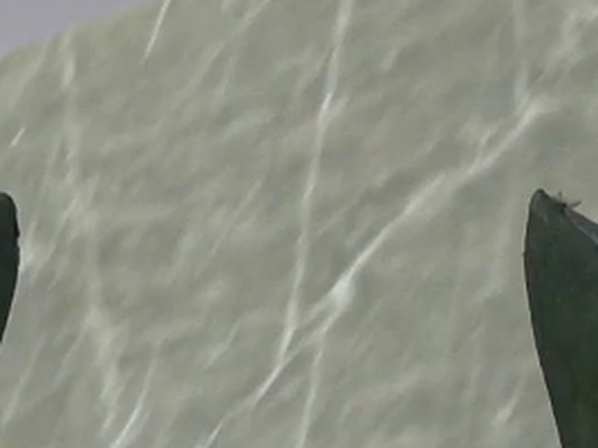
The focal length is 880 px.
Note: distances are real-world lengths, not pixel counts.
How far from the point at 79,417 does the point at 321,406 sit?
142mm

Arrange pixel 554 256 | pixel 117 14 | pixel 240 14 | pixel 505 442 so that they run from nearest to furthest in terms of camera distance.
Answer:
pixel 554 256
pixel 505 442
pixel 240 14
pixel 117 14

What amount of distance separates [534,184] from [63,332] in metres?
0.28

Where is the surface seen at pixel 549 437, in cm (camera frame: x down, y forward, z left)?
(9.0, 38.9, -10.7)

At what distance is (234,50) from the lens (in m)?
0.57

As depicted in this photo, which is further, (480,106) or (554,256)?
(480,106)

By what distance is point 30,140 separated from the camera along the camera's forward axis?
61.5 centimetres

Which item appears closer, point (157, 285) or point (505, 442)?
point (505, 442)

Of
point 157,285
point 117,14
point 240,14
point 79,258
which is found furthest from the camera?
point 117,14

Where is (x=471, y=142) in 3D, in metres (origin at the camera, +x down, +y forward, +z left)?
(-0.044, 0.469, -0.092)

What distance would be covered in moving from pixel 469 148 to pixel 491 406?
0.14 metres

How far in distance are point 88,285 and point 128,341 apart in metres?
0.05

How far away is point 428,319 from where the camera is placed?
436 mm

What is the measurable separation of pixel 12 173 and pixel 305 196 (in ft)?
0.75

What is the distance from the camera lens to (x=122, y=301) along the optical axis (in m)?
0.52

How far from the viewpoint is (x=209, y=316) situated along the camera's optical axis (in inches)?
19.20

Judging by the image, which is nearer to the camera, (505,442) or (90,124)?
(505,442)

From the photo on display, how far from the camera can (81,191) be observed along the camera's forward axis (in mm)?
572

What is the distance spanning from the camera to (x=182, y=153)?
1.807 ft

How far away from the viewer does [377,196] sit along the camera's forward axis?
478mm

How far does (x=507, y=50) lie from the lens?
0.49 meters

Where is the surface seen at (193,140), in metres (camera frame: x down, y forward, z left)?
(-0.053, 0.551, 0.066)
